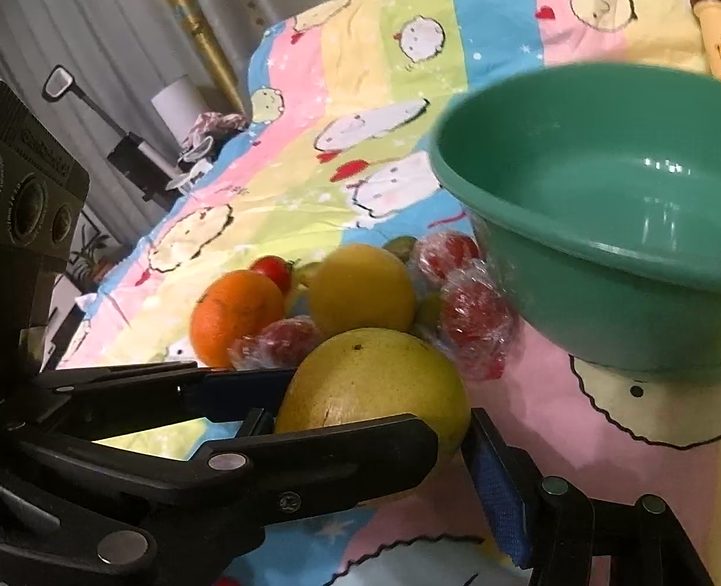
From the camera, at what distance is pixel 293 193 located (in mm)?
384

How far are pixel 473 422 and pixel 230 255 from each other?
0.979 ft

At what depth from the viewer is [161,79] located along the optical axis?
3.681 ft

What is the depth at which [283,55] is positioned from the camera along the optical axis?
1.886ft

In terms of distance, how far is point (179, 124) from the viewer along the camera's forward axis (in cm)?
105.6

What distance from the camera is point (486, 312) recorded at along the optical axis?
0.145m

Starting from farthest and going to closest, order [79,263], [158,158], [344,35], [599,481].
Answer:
1. [79,263]
2. [158,158]
3. [344,35]
4. [599,481]

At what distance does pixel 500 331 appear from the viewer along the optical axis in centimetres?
14.4

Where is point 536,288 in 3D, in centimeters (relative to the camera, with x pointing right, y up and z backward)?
(5.6, 0.2, -10.6)

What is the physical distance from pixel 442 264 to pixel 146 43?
155.6 cm

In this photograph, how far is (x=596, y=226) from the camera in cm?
17.6

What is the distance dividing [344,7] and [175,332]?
1.946ft

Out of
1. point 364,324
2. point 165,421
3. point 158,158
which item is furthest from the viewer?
point 158,158

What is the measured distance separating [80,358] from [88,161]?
1934 mm

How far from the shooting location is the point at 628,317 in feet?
0.262

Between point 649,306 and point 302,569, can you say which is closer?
point 649,306

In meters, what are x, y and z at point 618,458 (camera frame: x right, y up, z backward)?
(0.091, -0.057, -0.094)

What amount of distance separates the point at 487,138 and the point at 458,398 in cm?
15.5

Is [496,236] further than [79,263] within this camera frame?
No

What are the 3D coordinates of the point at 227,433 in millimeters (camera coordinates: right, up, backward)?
(-73, -75, -178)

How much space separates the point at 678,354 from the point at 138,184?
160.1 centimetres

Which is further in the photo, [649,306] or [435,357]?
[435,357]

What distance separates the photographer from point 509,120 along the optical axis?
0.627 feet
